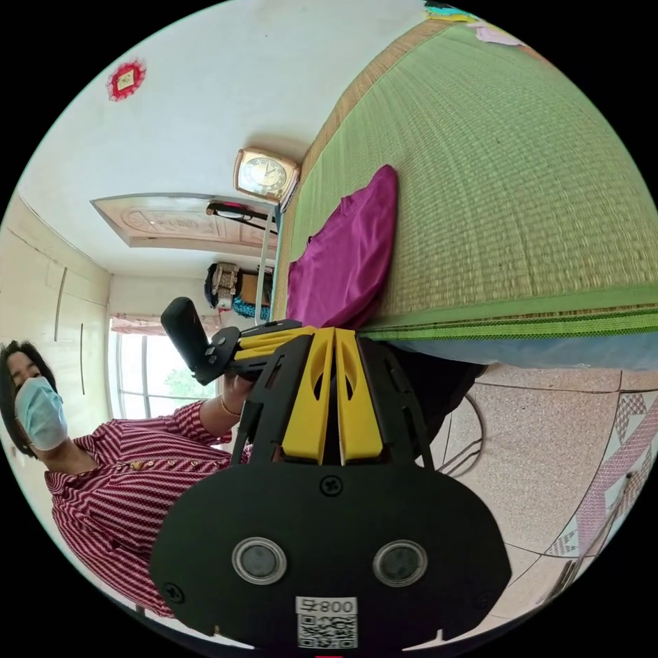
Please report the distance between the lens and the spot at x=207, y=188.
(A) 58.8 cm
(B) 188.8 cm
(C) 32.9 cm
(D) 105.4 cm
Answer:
(D)
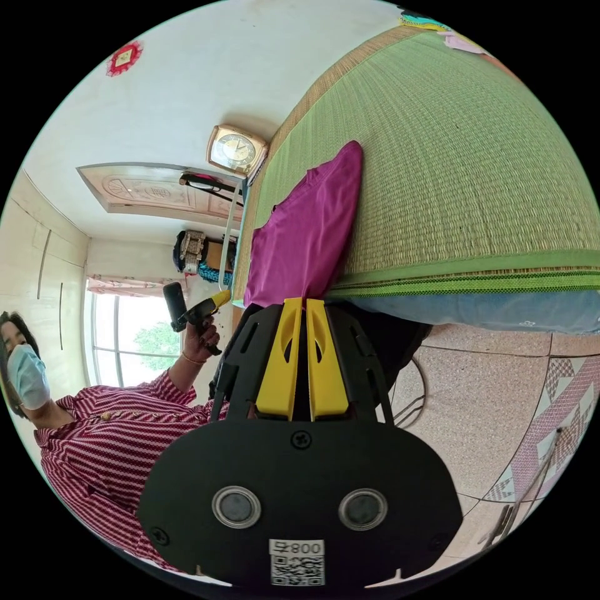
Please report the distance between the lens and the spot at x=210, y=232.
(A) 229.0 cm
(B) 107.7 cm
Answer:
(A)
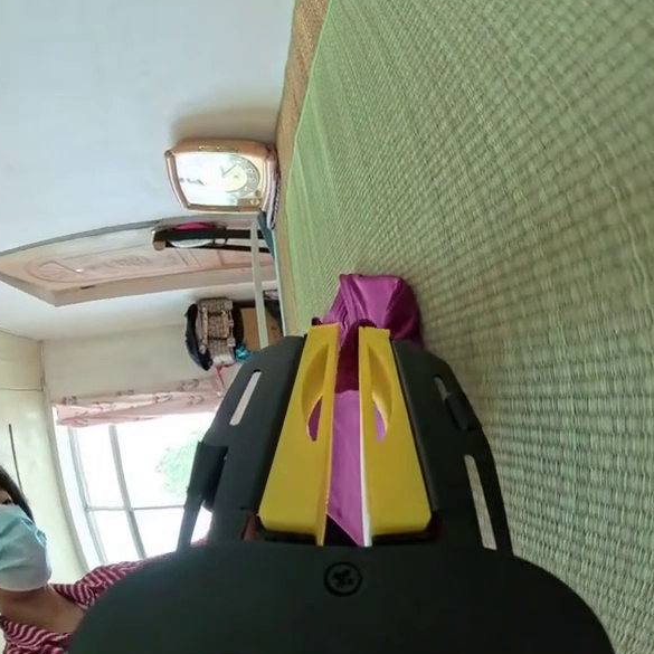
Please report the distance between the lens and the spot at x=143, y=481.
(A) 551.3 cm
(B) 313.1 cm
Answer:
(B)
